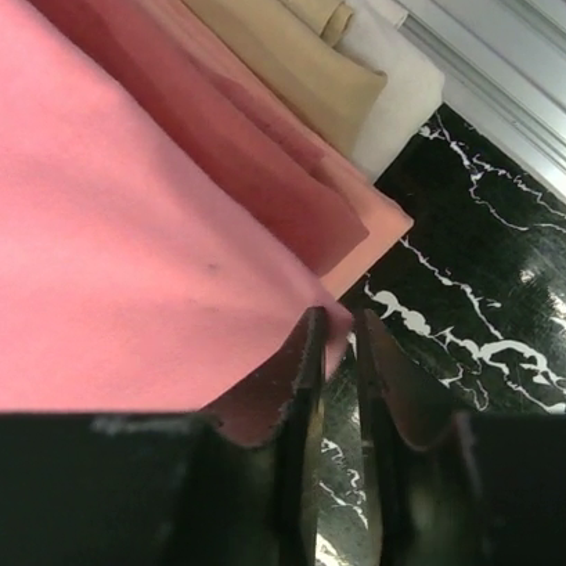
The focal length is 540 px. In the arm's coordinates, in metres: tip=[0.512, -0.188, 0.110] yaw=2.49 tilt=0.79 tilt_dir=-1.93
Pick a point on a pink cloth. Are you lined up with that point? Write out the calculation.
Pink cloth: pixel (80, 273)
Spot straight below the gripper: (339, 322)
Offset right in the image ~ -0.072 m
Offset up in the image ~ 0.013 m
Image right, in the arm's axes = (cos(yaw), sin(yaw)) = (cos(2.49), sin(2.49)) = (-0.795, 0.606)
Image up, in the arm's axes = (-sin(yaw), cos(yaw)) = (-0.606, -0.795)
Move = offset right * image right + offset up * image up = -0.072 * (-0.795, 0.606) + 0.013 * (-0.606, -0.795) = (0.049, -0.054) m
Target = tip + move = (0.512, -0.188) + (0.049, -0.054) = (0.561, -0.242) m
Length of the move = sqrt(0.049**2 + (-0.054)**2) = 0.073 m
Lined up (within 0.02 m)? 0.073 >= 0.02, so no
